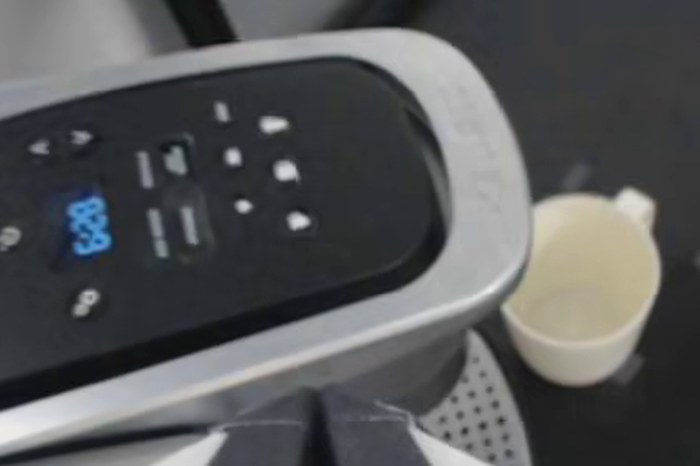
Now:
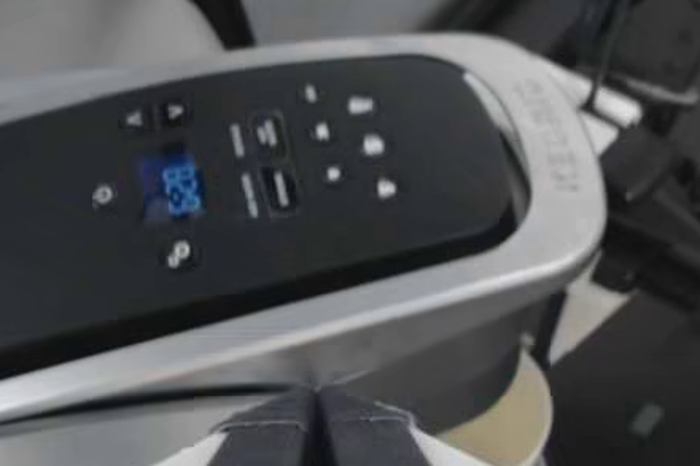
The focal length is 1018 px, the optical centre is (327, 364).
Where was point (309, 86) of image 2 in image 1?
[220, 104]
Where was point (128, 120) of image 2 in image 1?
[34, 148]
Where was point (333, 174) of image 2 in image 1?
[243, 206]
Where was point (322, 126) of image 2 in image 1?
[233, 151]
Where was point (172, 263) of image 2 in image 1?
[79, 311]
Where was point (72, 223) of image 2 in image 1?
out of view
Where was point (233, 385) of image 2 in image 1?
[152, 428]
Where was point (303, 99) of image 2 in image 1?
[213, 119]
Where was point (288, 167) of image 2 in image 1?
[197, 200]
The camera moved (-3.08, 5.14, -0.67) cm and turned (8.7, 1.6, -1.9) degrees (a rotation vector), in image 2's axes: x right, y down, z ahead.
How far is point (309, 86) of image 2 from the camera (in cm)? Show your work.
Same point in image 1: (220, 104)
Lens distortion: small
Without the rotation = (220, 104) rotated by (-8.7, -1.6, 1.9) degrees = (200, 259)
Disparity in y = 259 - 86 = 173 px
Pixels from centre = 259 - 364 = -105 px
Depth = (focal length * move down - pixels from centre * move ahead) / disparity = (1018 * 5.14 - (-105) * (-0.67)) / 173 = (5232.52 - 70.35) / 173 = 5162.17 / 173 = 29.8 cm
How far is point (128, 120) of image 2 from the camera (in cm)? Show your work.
Same point in image 1: (34, 148)
Lens distortion: small
Without the rotation = (34, 148) rotated by (-8.7, -1.6, 1.9) degrees = (14, 295)
Disparity in y = 295 - 120 = 175 px
Pixels from centre = 295 - 364 = -69 px
Depth = (focal length * move down - pixels from centre * move ahead) / disparity = (1018 * 5.14 - (-69) * (-0.67)) / 175 = (5232.52 - 46.23) / 175 = 5186.29 / 175 = 29.6 cm
